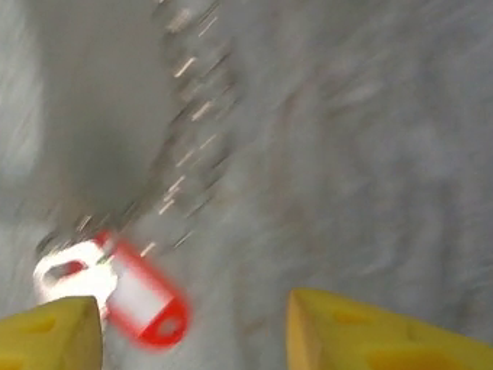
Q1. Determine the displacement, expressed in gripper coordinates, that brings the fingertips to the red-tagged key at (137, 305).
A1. left: 0.019 meters; down: 0.073 meters; forward: 0.077 meters

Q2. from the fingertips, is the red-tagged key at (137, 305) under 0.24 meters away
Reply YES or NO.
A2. YES

